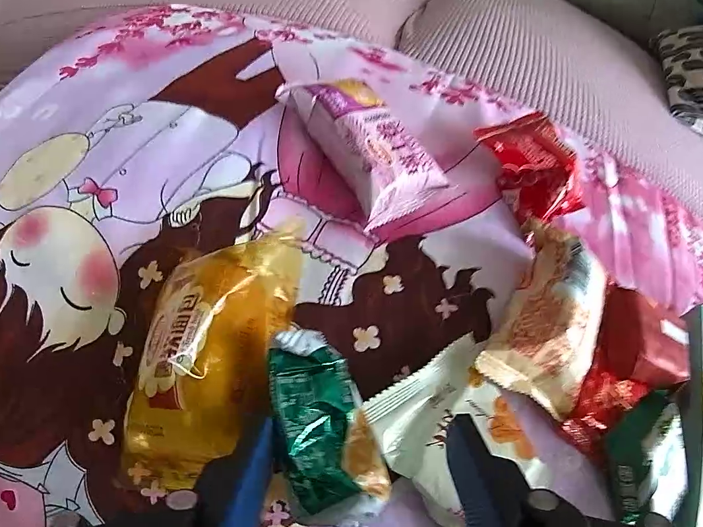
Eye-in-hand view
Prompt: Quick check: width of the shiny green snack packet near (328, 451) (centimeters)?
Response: 2.6 cm

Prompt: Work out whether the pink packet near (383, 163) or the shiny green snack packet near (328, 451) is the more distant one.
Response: The pink packet

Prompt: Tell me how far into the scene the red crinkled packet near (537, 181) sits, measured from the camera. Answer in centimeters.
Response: 22.0 cm

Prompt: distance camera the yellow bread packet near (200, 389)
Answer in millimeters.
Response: 118 mm

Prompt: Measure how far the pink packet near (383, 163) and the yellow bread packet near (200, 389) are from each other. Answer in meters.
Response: 0.138 m

